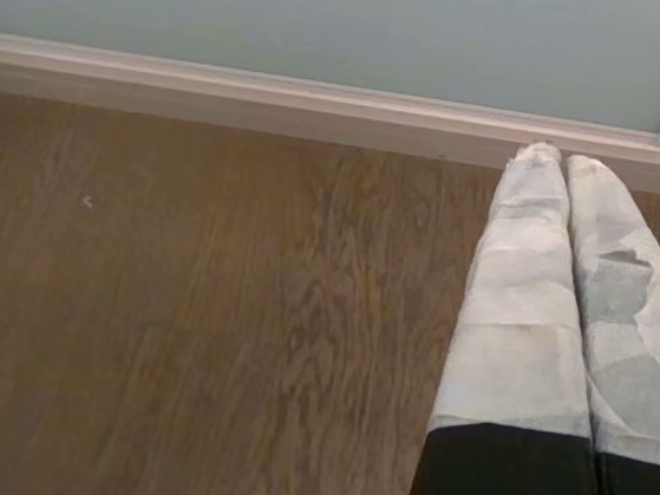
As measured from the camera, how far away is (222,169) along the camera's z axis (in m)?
0.78

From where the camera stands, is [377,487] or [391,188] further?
[391,188]

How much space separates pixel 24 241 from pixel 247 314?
0.735 feet

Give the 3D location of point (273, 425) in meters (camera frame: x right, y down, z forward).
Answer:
(-0.044, 0.153, 0.685)

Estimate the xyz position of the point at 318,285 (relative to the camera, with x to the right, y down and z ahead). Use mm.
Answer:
(-7, 34, 725)

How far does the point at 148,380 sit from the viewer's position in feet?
2.35

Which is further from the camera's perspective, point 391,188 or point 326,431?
point 391,188

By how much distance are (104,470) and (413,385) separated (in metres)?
0.27

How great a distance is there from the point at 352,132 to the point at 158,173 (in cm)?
19.2

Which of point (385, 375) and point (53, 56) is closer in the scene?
point (385, 375)

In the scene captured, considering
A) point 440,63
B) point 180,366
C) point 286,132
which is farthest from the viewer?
point 286,132

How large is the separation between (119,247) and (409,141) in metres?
0.29

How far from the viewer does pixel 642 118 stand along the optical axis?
628mm

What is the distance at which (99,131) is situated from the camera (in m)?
0.81

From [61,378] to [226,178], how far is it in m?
0.23

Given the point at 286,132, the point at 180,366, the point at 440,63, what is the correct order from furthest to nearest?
the point at 286,132 → the point at 180,366 → the point at 440,63

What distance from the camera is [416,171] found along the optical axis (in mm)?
755

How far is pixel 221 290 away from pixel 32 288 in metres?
0.17

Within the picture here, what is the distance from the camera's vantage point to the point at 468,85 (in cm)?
66.5

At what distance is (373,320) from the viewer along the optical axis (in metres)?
0.71

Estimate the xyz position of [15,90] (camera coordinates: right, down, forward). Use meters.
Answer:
(-0.308, -0.160, 0.838)

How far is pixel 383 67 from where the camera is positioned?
2.216 feet

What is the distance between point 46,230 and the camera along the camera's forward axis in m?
0.78
